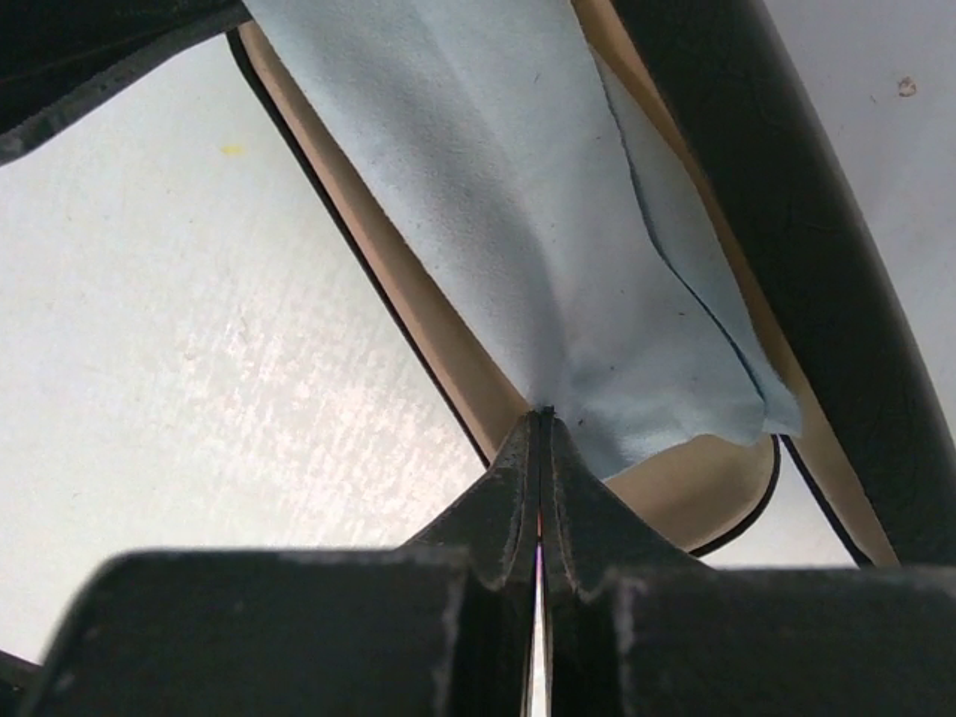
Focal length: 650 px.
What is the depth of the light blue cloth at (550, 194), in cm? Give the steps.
Real size ≈ 5.4 cm
Endpoints: (433, 277), (651, 124)
Apparent size = √((651 − 433)² + (277 − 124)²) = 266 px
Depth = focal length × real size ÷ apparent size = 650 × 5.4 ÷ 266 = 13.2 cm
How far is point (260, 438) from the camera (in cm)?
16.8
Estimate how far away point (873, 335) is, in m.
0.100
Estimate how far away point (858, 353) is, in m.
0.101
